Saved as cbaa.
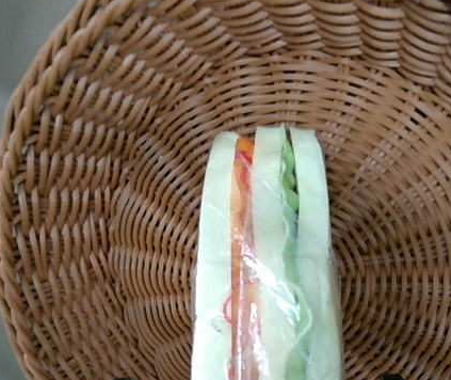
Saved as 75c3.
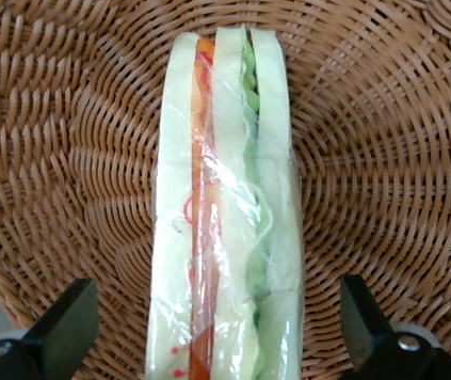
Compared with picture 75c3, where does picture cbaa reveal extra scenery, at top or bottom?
top

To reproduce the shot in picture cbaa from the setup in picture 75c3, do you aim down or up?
up

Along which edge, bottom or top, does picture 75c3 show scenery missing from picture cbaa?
bottom

